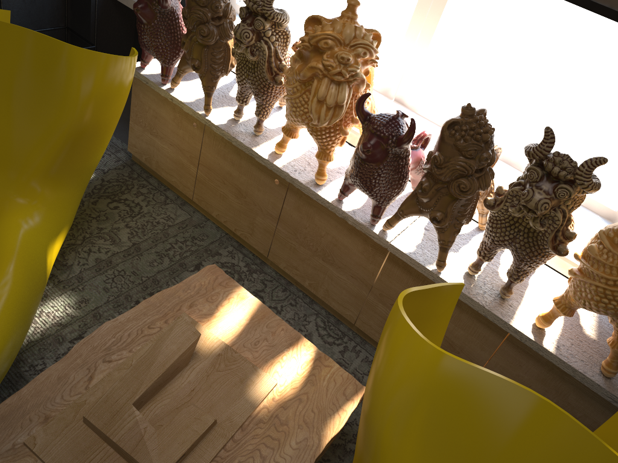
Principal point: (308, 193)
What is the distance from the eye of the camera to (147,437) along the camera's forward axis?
4.02ft

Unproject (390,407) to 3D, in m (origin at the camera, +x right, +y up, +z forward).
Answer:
(0.16, -0.41, 1.03)

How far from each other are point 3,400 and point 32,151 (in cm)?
74

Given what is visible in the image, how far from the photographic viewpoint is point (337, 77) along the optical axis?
1607 millimetres

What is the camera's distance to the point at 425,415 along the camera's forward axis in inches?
39.7

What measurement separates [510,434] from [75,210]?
151 centimetres

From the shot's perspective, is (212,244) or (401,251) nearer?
(401,251)

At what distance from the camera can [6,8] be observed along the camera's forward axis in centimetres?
269

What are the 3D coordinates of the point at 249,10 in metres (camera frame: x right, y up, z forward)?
(-0.20, 0.62, 1.80)

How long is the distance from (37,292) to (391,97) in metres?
1.78

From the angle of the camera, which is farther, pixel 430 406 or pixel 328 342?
pixel 328 342

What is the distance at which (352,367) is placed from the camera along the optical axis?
1982 millimetres

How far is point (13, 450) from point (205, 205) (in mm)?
1288

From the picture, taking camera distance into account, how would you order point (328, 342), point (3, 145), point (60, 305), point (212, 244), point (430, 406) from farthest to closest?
point (212, 244)
point (328, 342)
point (60, 305)
point (3, 145)
point (430, 406)

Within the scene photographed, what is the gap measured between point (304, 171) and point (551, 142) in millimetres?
884

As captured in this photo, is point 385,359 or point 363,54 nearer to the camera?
point 385,359

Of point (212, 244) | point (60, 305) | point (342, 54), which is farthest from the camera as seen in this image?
point (212, 244)

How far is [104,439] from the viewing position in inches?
49.0

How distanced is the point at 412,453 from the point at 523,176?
79 centimetres

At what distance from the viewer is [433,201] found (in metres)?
1.61

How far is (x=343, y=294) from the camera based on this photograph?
2039 mm

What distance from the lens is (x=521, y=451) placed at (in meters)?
1.00

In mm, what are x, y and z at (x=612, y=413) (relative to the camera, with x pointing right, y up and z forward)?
(886, -645, 1557)
